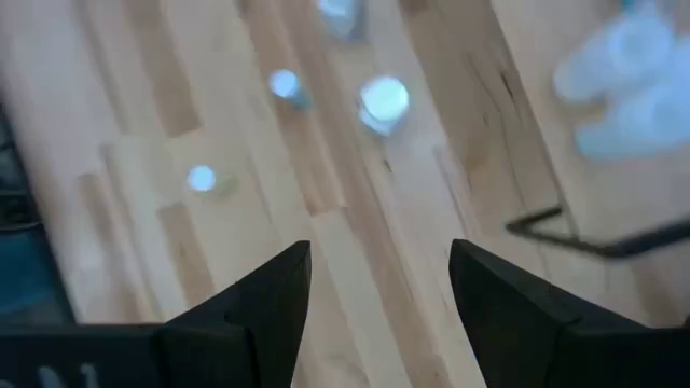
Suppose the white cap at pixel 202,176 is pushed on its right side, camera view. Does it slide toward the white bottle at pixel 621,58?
No
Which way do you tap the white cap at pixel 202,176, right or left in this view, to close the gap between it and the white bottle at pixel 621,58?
Right
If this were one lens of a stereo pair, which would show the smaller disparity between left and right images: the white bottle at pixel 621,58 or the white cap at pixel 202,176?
The white cap
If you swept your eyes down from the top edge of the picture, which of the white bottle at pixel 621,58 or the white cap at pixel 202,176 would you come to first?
The white bottle
